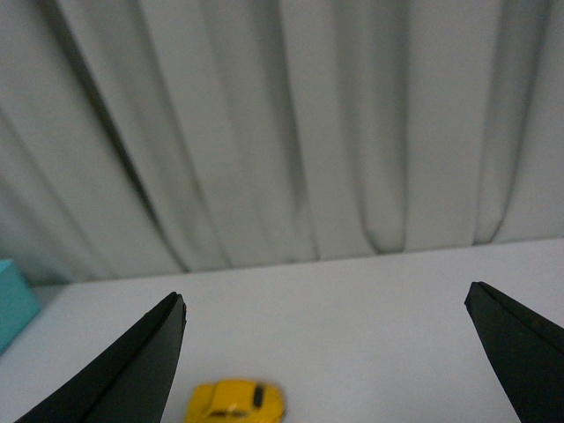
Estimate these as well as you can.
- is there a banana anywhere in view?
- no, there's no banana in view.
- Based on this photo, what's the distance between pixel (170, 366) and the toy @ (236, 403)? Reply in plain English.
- Estimated: 29.4 cm.
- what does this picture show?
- a blurry yellow object that looks like a toy car sits on a white surface in front of pale curtains, with a teal object at the left edge and two dark gripper fingers in the foreground.
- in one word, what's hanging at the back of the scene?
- curtain
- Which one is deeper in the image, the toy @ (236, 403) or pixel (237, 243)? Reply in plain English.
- Pixel (237, 243), it's more distant.
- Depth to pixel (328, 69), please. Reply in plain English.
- Close to 35.5 cm.
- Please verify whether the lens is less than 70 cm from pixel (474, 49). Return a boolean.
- true
